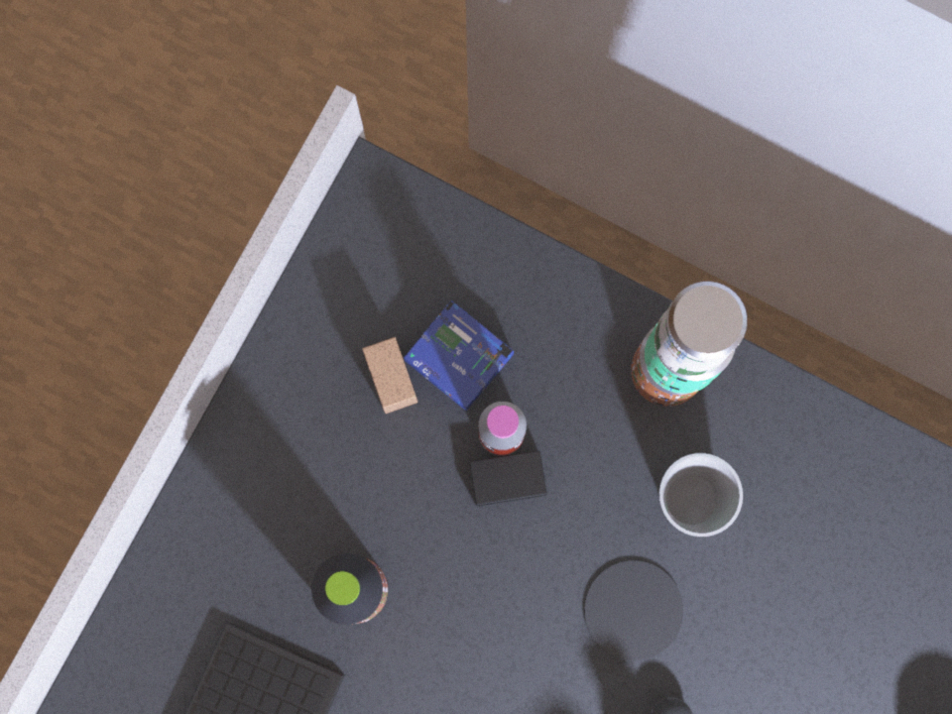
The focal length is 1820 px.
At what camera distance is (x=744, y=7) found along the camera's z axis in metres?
1.744

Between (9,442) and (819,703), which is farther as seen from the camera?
(9,442)

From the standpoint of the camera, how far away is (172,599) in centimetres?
183.6

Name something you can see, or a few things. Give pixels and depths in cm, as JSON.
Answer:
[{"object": "bottle", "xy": [502, 428], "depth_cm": 173.5}, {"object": "can", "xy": [700, 328], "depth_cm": 152.6}]

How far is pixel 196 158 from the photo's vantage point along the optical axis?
9.380ft

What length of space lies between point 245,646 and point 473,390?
34.2 cm

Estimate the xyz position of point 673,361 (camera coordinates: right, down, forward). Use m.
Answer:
(0.173, 0.004, 1.599)

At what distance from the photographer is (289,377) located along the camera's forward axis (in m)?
1.866

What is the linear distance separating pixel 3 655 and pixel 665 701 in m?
1.325

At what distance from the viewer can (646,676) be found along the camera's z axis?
1.825m

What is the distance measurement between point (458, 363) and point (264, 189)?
109.2cm

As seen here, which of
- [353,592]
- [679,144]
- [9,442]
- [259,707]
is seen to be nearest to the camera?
[353,592]

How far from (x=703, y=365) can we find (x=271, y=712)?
0.578m

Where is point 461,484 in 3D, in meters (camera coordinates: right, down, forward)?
(-0.015, 0.129, 1.851)

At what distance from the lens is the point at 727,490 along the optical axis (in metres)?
1.802

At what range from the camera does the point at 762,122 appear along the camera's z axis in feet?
6.671

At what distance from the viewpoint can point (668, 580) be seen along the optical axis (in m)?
1.834

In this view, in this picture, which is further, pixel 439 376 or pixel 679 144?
pixel 679 144
